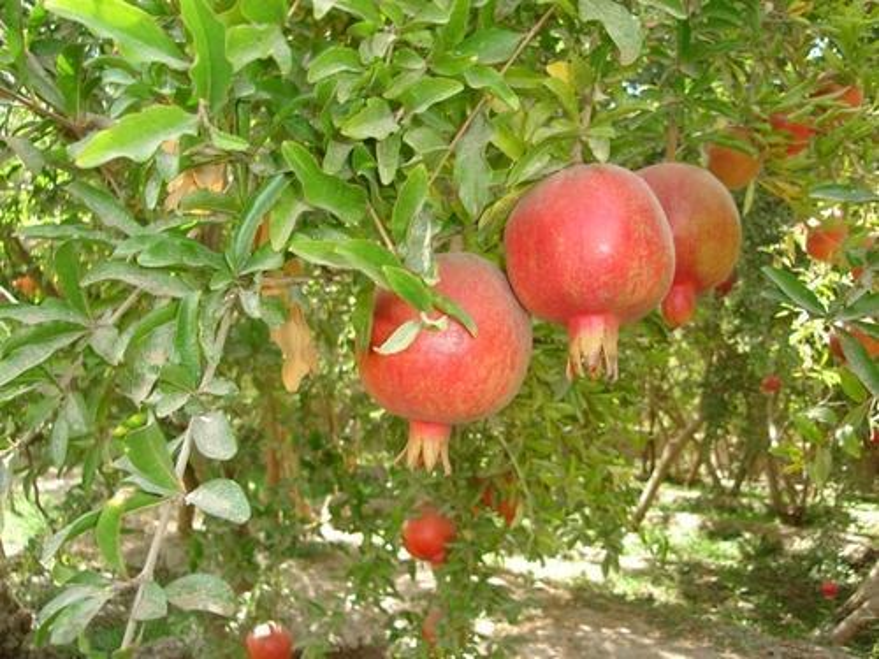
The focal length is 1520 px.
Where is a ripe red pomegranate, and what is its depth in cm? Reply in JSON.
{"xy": [450, 357], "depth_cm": 75.9}
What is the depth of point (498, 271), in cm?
81.6
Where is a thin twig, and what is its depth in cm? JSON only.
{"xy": [486, 95], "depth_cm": 82.8}
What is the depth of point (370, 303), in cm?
79.6
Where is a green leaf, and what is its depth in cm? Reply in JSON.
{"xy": [134, 136], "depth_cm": 70.6}
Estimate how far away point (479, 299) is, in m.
0.779
